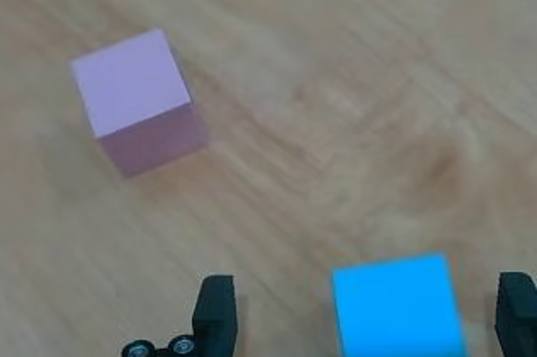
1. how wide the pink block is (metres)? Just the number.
0.029
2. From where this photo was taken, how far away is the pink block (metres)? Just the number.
0.195
